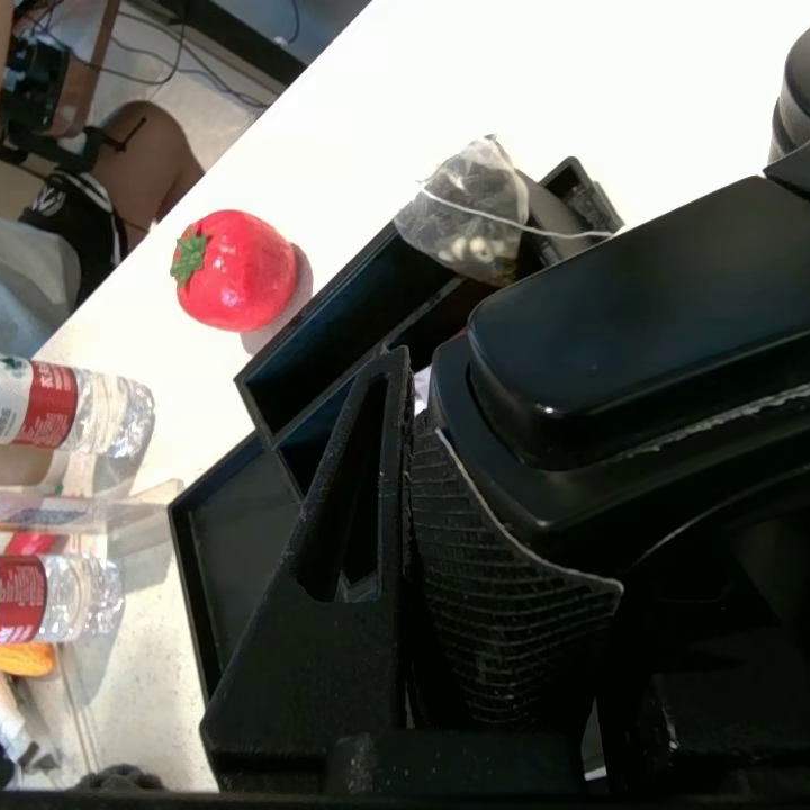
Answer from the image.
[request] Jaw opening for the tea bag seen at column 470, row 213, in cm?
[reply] About 4.4 centimeters
